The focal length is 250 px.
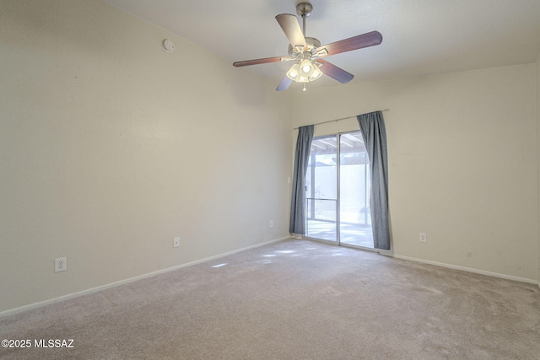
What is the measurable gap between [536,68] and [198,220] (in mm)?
4293

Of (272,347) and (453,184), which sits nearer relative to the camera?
(272,347)

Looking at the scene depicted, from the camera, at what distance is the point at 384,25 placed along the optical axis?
240 centimetres

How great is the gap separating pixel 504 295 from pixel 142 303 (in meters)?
3.44

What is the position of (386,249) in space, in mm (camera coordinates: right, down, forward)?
(1708, 1031, 3672)

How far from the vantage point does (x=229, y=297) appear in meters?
2.38

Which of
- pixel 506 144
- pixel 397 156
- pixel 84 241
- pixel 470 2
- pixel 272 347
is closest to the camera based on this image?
pixel 272 347

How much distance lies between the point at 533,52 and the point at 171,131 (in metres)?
4.04

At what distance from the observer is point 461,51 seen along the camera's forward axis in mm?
2684

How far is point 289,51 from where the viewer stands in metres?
2.20

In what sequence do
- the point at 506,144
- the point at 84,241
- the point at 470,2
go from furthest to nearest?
1. the point at 506,144
2. the point at 84,241
3. the point at 470,2

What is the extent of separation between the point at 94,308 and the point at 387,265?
3.27 meters

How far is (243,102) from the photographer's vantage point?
391cm

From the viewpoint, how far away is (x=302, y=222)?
467 centimetres

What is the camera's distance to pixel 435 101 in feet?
10.9

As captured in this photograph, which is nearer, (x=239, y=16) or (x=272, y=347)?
(x=272, y=347)

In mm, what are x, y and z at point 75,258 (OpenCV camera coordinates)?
(-1826, 737, 2342)

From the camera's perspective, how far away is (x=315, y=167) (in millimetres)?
4648

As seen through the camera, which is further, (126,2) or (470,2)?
(126,2)

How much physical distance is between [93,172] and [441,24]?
3572mm

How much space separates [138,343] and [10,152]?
1.84m

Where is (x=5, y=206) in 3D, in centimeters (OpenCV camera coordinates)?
(-212, 21, 200)

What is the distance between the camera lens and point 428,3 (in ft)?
6.79
